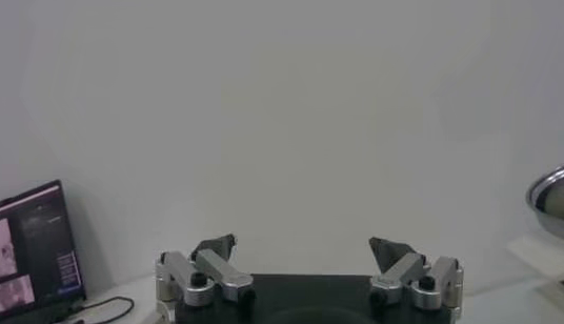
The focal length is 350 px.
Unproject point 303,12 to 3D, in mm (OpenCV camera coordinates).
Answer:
(41, -281, 648)

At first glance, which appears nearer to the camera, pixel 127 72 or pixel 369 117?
pixel 369 117

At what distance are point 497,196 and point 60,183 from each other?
88.3 centimetres

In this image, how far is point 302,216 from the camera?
0.68m

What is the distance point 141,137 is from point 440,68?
0.60 m

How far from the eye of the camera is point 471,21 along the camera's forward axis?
1.942 feet

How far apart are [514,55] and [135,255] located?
2.757ft

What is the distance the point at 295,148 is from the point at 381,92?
0.630 ft

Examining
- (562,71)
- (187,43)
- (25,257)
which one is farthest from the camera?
(25,257)

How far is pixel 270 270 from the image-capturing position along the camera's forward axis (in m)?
0.71

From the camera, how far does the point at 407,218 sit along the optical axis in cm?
64.4

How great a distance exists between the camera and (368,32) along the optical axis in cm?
62.8

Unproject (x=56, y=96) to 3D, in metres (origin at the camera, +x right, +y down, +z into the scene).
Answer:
(-0.500, -0.145, 0.771)

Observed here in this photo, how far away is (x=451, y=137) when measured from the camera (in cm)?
61.5

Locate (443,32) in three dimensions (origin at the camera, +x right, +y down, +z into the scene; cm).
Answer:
(28.5, -22.9, 60.3)

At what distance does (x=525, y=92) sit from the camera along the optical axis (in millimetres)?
584

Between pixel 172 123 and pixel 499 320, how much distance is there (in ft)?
2.23

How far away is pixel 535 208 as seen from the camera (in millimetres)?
350

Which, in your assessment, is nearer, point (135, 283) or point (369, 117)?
point (369, 117)

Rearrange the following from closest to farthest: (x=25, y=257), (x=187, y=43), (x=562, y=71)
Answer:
1. (x=562, y=71)
2. (x=187, y=43)
3. (x=25, y=257)

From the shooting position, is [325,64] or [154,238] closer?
[325,64]

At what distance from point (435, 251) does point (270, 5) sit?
1.829ft

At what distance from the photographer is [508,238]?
0.61 m
